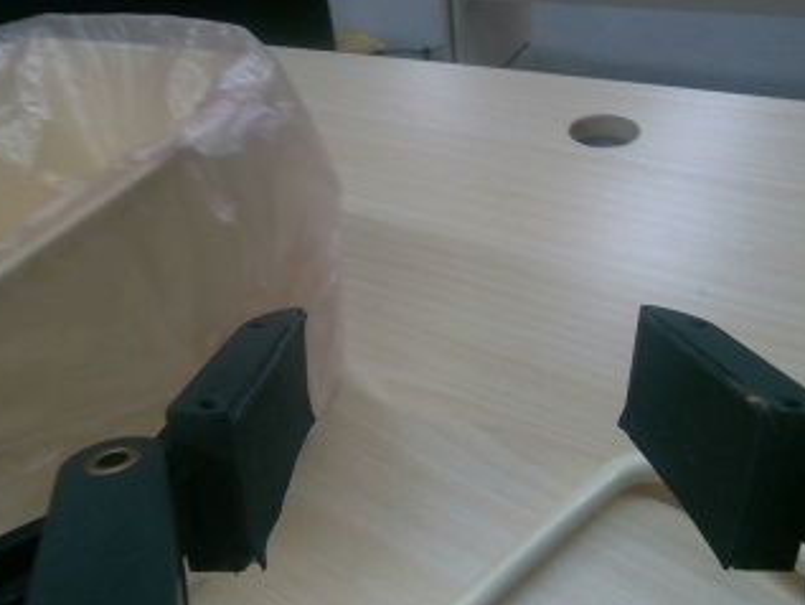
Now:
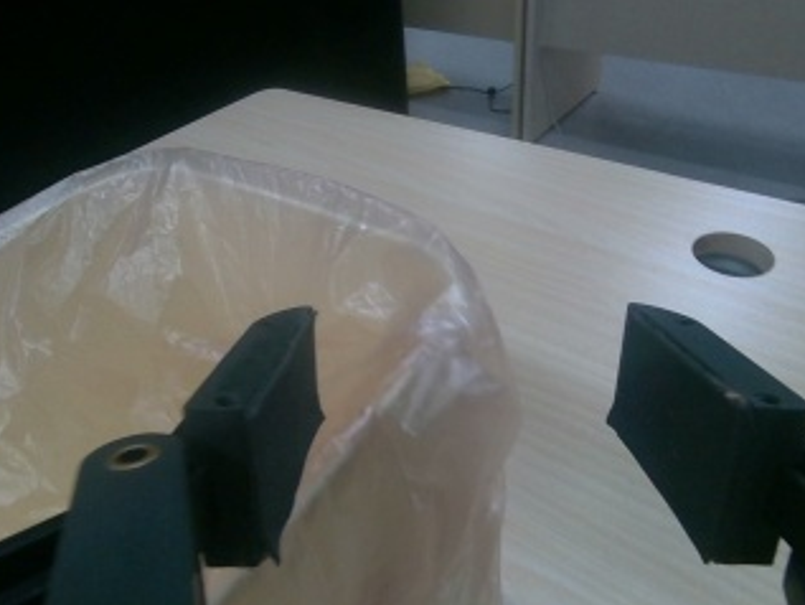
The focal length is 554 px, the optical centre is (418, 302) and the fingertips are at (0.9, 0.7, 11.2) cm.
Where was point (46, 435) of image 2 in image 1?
out of view
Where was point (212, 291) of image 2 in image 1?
[79, 133]
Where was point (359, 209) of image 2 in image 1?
[186, 29]
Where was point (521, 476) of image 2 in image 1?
[400, 314]
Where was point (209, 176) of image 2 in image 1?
[69, 37]
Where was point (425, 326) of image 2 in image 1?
[221, 85]
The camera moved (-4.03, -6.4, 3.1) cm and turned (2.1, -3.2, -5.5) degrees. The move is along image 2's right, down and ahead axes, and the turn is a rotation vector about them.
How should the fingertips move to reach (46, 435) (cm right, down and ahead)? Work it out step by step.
Match in image 1: out of view, so can't triangulate
Depth ≈ 19.4 cm
Right of the camera = (x - centre x) * depth / focal length = (46 - 418) * 19.4 / 554 = -13.0 cm
Down from the camera = (y - centre y) * depth / focal length = (435 - 302) * 19.4 / 554 = 4.7 cm
Offset = (right, down, depth) - fingertips = (-13.0, 4.7, 19.4) - (0.9, 0.7, 11.2) = (-13.9, 4.0, 8.2) cm
Between the fingers? no
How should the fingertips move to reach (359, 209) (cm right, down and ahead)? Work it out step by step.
Match in image 1: (186, 29)
Lens distortion: small
With the camera's turn undone = (186, 29) rotated by (-2.1, 3.2, 5.5) degrees = (250, 40)
Disparity in y = 40 - 209 = -169 px
Pixels from centre = 40 - 302 = -262 px
Depth = (focal length * move down - pixels from centre * move ahead) / disparity = (554 * (-6.4) - (-262) * 3.1) / (-169) = (-3545.6 - (-812.2)) / (-169) = -2733.4 / (-169) = 16.2 cm
Right of the camera = (x - centre x) * depth / focal length = (359 - 418) * 16.2 / 554 = -1.7 cm
Down from the camera = (y - centre y) * depth / focal length = (209 - 302) * 16.2 / 554 = -2.7 cm
Offset = (right, down, depth) - fingertips = (-1.7, -2.7, 16.2) - (0.9, 0.7, 11.2) = (-2.6, -3.4, 5.0) cm
Between the fingers? no
